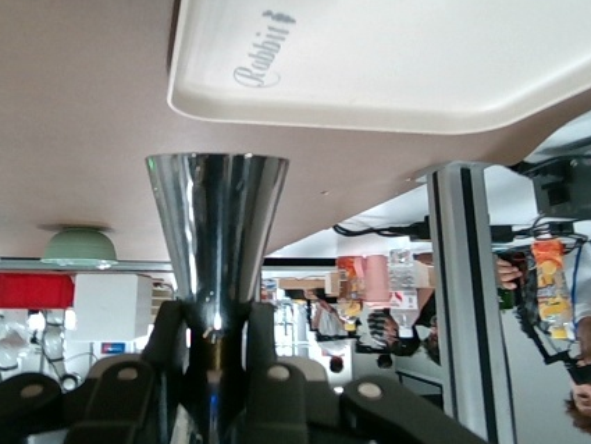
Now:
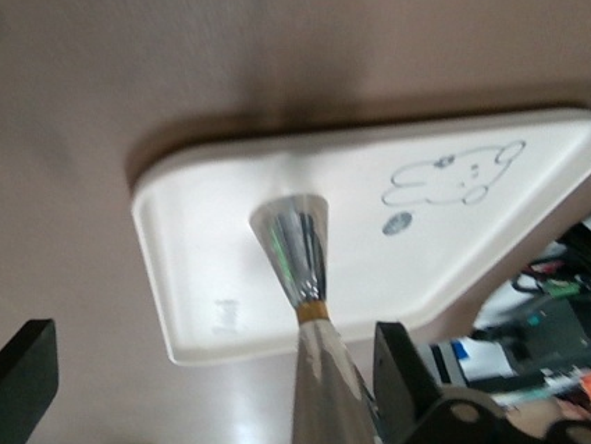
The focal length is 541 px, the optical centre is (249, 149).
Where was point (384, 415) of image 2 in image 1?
on the gripper
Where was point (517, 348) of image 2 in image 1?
[558, 190]
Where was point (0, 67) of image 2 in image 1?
out of view
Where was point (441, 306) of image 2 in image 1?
[538, 107]
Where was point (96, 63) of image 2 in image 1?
out of view
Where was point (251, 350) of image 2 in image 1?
[269, 116]
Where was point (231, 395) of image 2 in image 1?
hidden
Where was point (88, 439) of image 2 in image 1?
[36, 201]
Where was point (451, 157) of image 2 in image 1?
out of view
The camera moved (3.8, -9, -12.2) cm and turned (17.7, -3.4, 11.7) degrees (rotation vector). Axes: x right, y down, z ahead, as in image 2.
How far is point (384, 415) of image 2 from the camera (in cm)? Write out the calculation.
In image 1: it moves with the camera, so can't triangulate
Depth: about 13.7 cm
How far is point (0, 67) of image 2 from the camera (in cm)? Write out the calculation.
In image 1: out of view, so can't triangulate
Depth: about 16.4 cm
